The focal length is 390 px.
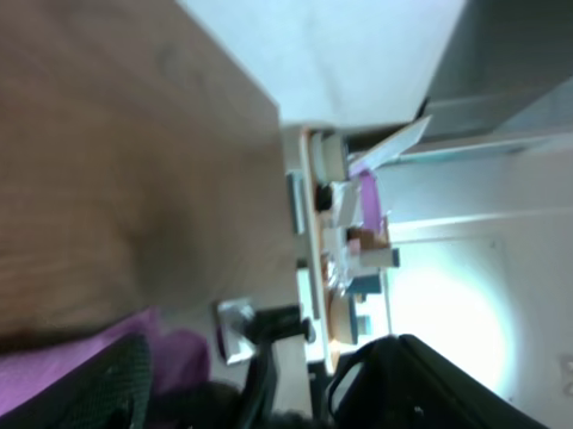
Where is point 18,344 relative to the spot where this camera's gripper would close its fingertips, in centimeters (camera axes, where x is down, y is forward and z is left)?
(3.5, 9.9, 13.5)

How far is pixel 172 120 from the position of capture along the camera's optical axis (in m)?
0.390

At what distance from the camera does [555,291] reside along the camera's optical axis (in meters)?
3.207

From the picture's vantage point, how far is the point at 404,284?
11.165 feet

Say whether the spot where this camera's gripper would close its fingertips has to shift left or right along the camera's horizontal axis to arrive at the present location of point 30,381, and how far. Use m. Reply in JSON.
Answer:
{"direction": "left", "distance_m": 0.126}

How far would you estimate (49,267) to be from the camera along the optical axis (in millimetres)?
220

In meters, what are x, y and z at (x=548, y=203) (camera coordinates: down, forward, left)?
(-0.090, 3.146, -2.065)

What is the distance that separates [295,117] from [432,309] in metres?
2.803

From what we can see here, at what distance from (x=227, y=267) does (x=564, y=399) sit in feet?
12.865

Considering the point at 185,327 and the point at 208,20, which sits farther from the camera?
the point at 208,20

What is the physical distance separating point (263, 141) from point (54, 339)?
22.86 inches

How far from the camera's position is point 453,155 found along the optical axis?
3186 millimetres

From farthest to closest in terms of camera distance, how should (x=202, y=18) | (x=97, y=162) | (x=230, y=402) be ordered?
(x=202, y=18) → (x=97, y=162) → (x=230, y=402)

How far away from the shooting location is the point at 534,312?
10.664 feet

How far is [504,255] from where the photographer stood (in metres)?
3.247

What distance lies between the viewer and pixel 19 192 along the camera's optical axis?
0.674 ft

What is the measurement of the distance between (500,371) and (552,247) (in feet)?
3.664

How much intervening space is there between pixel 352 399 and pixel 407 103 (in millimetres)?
1106

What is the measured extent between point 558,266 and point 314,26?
3.412 meters

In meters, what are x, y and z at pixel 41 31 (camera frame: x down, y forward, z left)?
(-0.115, 0.232, 0.153)

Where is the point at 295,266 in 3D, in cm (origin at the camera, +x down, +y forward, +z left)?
(12.1, 91.1, -2.0)

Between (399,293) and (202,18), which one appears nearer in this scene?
(202,18)

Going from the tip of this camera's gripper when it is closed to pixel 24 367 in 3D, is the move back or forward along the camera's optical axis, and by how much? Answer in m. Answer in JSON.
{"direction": "forward", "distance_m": 0.094}

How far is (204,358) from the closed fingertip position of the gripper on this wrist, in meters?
0.238

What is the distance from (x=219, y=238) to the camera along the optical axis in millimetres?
478

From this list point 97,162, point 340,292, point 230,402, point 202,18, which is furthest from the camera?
point 340,292
